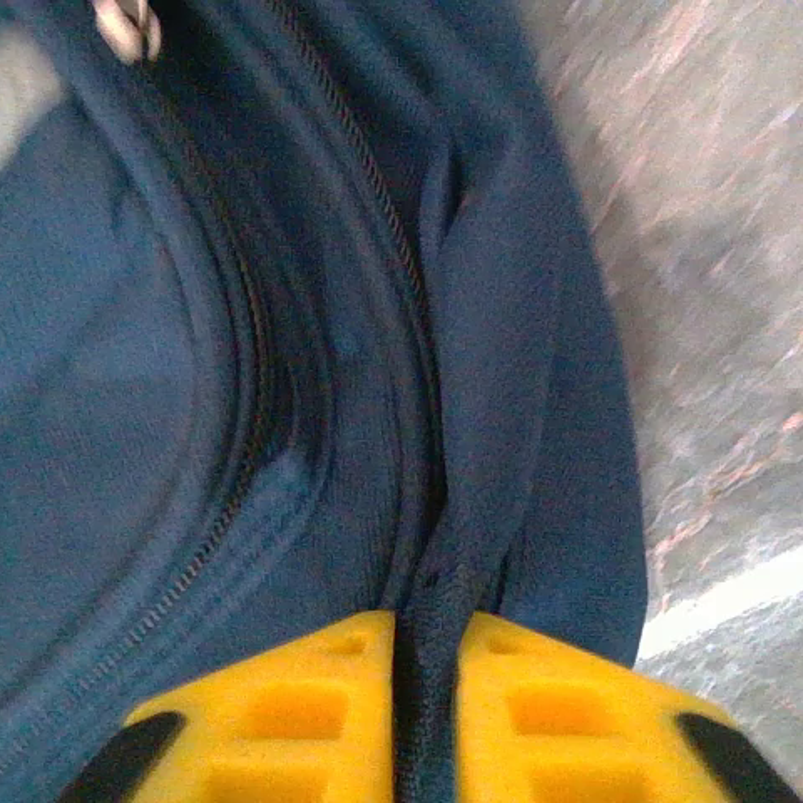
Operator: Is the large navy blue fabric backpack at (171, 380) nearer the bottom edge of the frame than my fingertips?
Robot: no
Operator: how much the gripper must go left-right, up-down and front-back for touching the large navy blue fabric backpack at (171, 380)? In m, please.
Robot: 0.068 to the left; 0.001 up; 0.088 forward
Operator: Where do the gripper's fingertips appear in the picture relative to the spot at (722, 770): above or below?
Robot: above
